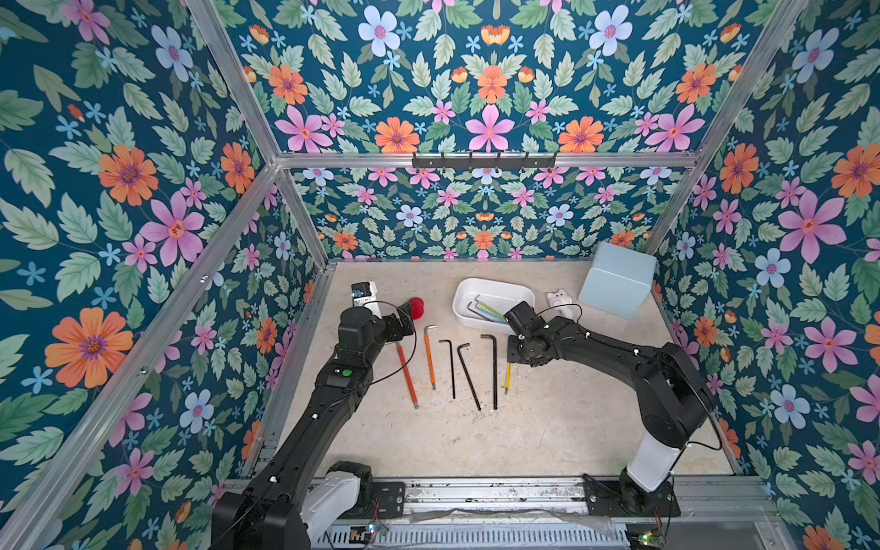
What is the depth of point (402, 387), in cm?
92.8
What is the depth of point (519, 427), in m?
0.86
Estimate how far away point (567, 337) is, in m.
0.63
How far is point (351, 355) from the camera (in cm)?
60.7
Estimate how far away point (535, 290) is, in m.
1.14
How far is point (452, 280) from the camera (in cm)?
117.2
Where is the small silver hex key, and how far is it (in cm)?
(468, 306), 109.6 cm
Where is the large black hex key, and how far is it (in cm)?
(496, 391), 91.2 cm
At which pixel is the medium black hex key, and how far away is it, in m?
(467, 373), 0.952 m
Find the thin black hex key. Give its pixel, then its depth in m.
(440, 340), 1.017 m
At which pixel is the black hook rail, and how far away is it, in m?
(526, 162), 0.938 m
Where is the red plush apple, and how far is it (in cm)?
(416, 303), 109.6 cm
